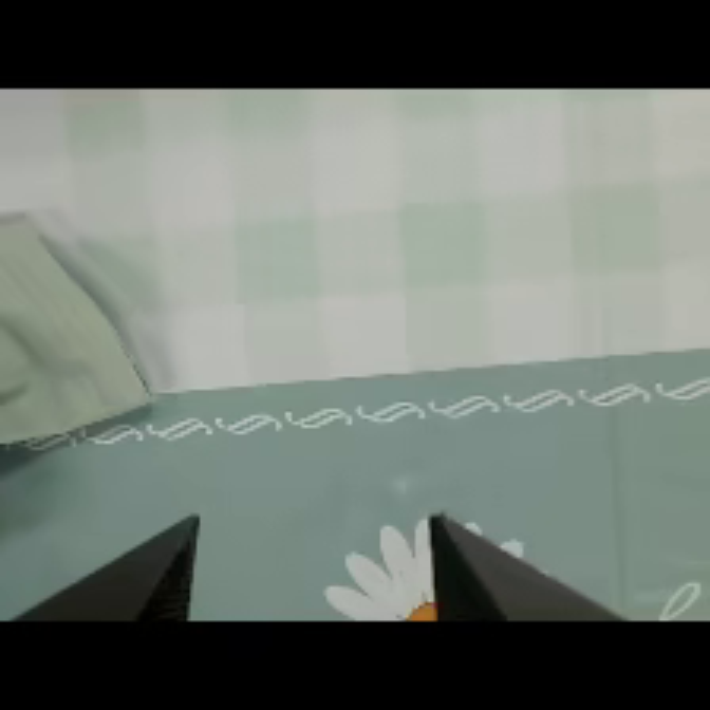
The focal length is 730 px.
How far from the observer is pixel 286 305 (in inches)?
14.53

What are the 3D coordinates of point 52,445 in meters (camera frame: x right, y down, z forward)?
(-0.135, 0.027, 0.383)

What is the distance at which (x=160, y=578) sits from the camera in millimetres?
156

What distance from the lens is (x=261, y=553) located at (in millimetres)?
377

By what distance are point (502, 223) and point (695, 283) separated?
97 mm

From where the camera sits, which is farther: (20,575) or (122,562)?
(20,575)

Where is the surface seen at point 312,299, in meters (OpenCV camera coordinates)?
(0.002, -0.048, 0.368)

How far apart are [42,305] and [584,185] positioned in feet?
0.915

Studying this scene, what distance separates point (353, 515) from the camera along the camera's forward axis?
1.224ft

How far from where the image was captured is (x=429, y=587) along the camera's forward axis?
1.216ft

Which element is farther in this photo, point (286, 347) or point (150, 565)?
point (286, 347)

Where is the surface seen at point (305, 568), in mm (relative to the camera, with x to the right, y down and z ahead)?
(-1, 90, 376)

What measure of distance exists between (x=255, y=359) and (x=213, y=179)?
0.093 meters

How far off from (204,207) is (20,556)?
208mm

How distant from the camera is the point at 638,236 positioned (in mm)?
354

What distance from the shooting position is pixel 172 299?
1.224 feet

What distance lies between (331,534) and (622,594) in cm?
14.9

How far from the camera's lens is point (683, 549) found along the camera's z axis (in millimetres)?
361

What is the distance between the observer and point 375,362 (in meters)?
0.368

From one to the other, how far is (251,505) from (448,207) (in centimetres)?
18.1

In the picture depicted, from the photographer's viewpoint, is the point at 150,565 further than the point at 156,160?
No
